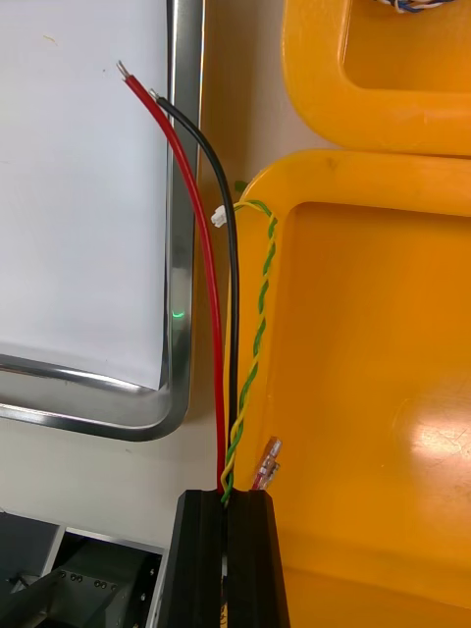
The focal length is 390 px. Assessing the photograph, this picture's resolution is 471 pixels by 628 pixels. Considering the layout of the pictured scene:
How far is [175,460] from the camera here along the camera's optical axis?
0.268 meters

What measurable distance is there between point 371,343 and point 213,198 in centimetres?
11.0

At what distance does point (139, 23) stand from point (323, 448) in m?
0.238

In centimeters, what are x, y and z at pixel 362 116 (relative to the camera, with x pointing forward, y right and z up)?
(10.5, 3.7, 5.4)

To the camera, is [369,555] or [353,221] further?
[369,555]

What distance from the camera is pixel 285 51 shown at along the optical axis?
0.338ft

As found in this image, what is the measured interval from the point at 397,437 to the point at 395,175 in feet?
0.547

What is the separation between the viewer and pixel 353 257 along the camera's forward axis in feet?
0.613

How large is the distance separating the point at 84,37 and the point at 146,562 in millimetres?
627

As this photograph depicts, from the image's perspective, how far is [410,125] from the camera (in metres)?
0.104

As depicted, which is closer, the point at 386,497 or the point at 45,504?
the point at 386,497

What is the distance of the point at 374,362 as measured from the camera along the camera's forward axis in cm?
20.7

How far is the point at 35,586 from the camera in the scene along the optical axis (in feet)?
1.579

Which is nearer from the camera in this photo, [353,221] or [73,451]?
[353,221]

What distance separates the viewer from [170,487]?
0.918 ft

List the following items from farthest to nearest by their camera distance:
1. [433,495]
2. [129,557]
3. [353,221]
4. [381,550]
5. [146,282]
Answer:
1. [129,557]
2. [381,550]
3. [433,495]
4. [146,282]
5. [353,221]

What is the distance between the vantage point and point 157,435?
216 mm

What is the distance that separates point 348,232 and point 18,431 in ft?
0.871

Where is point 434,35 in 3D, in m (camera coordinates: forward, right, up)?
(0.147, 0.079, 0.106)

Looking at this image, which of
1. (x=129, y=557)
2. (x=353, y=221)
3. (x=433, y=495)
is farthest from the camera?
(x=129, y=557)

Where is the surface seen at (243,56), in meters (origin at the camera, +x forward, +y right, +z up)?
(0.163, 0.007, 0.110)

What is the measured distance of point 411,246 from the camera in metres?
0.180
